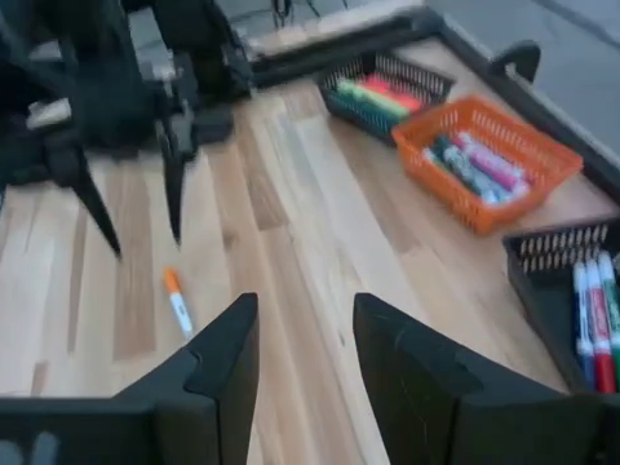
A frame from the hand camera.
**is the orange basket near (525, 146) more than 260 millimetres across**
Nope.

**To place the orange basket near (525, 146) at the horizontal centre of the image, should we move it left or right?**
Left.

